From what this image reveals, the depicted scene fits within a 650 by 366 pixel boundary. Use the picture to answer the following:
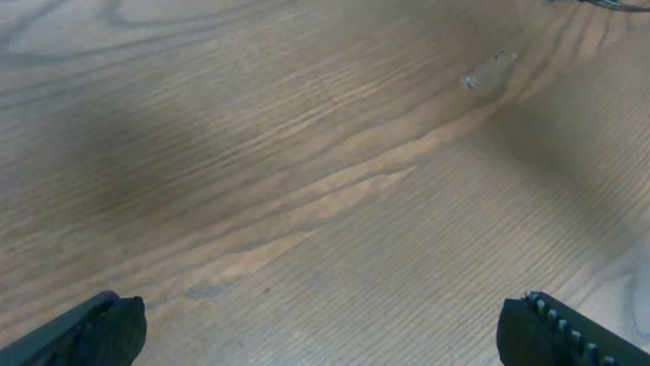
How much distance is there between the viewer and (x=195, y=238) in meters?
0.33

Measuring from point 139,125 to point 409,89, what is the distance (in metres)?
0.24

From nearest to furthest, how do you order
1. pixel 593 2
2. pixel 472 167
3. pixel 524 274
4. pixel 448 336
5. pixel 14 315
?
pixel 14 315
pixel 448 336
pixel 524 274
pixel 472 167
pixel 593 2

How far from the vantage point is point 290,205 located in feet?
1.15

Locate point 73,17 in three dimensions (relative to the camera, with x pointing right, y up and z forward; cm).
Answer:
(-20.9, 13.8, 36.6)

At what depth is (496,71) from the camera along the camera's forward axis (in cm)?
45.0

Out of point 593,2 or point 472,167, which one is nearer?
point 472,167

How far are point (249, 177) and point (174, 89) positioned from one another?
0.10 meters

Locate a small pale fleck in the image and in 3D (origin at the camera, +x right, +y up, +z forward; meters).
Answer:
(487, 73), at (0.163, 0.110, 0.447)

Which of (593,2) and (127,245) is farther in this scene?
(593,2)

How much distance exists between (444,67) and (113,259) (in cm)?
33.4

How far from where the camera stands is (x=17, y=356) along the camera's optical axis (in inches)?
2.46

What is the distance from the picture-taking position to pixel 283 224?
34.3cm

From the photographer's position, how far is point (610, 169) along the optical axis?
0.44 m

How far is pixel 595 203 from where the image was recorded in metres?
0.42

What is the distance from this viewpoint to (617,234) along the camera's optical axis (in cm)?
40.9

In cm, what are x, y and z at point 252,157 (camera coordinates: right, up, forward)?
(-5.7, 2.0, 35.7)

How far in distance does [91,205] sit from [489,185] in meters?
0.32
